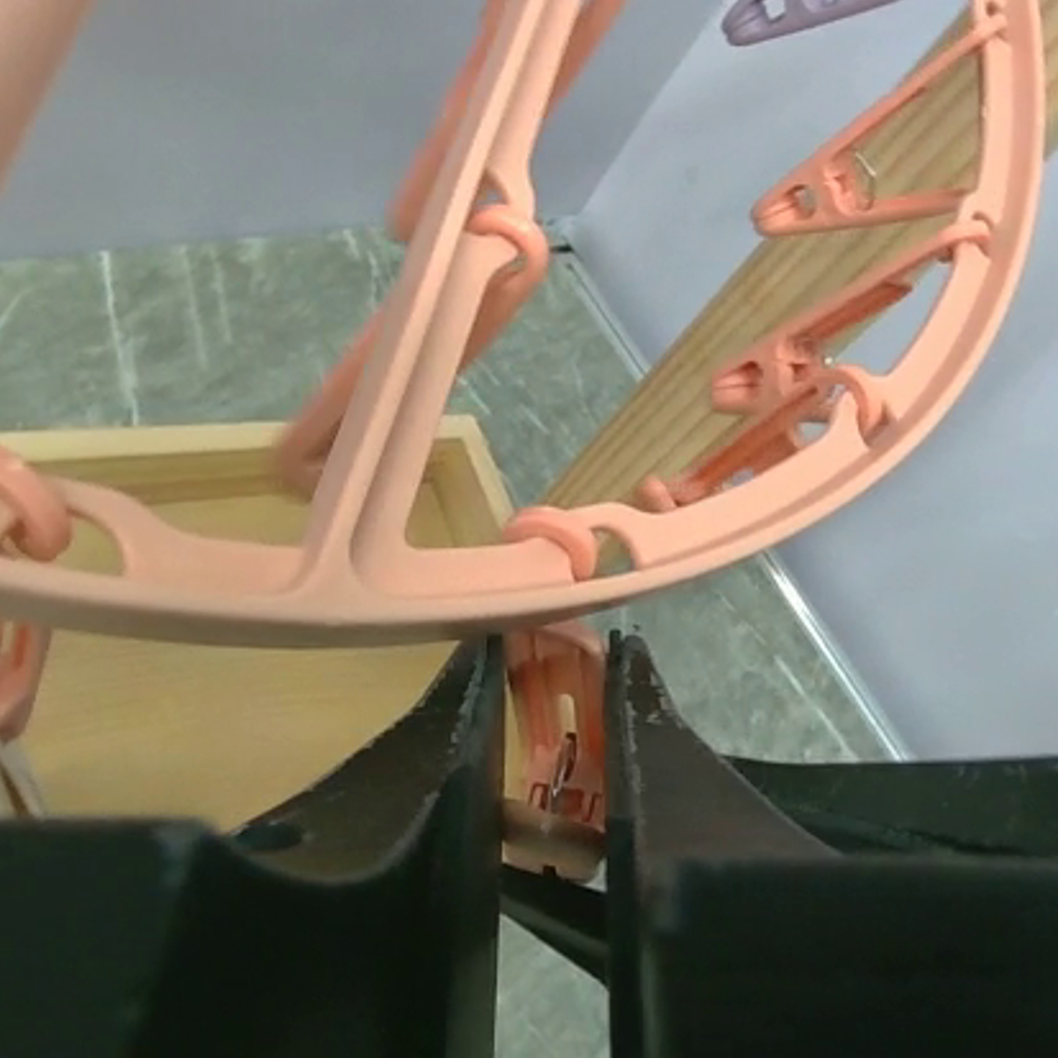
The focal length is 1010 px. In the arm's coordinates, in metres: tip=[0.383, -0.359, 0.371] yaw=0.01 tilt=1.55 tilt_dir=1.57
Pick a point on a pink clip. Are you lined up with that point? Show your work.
Pink clip: at (554, 739)
Spot straight below the gripper: (566, 653)
Error right in the picture ≈ 0.001 m
Error up in the picture ≈ -0.012 m
Picture right, in the arm's axes = (cos(yaw), sin(yaw)) = (cos(0.01), sin(0.01)) = (1.000, 0.010)
Picture up, in the arm's axes = (-sin(yaw), cos(yaw)) = (-0.010, 1.000)
Move = error right × picture right + error up × picture up = 0.001 × (1.000, 0.010) + (-0.012) × (-0.010, 1.000) = (0.001, -0.012) m
Target = tip + move = (0.383, -0.359) + (0.001, -0.012) = (0.384, -0.371) m
Distance to move = √(0.001² + (-0.012)²) = 0.012 m
Lined up (within 0.02 m)? 0.012 < 0.02, so yes
